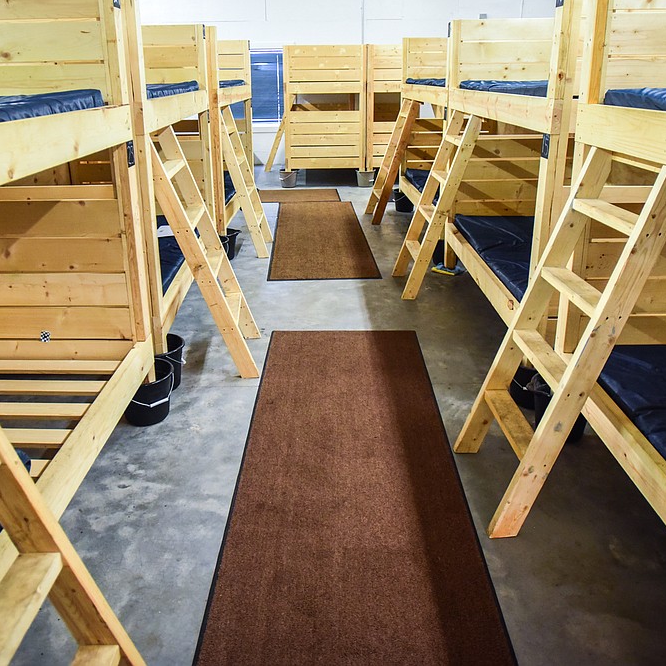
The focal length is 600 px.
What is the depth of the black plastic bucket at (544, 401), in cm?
238.3
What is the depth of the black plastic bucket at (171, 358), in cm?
281.8
